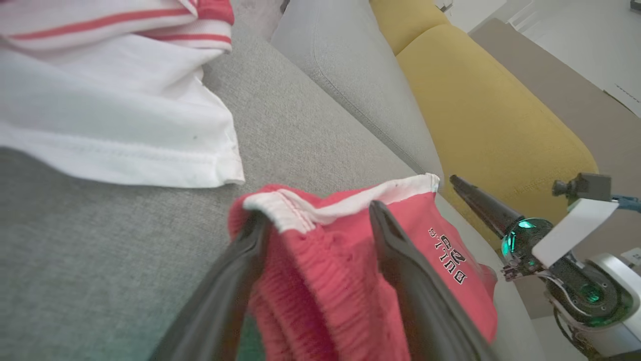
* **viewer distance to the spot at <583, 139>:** 827 millimetres
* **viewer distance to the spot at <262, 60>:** 229 millimetres
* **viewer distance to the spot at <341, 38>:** 595 millimetres
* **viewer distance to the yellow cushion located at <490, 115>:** 787 millimetres
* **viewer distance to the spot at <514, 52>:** 1214 millimetres
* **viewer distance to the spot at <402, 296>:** 74 millimetres
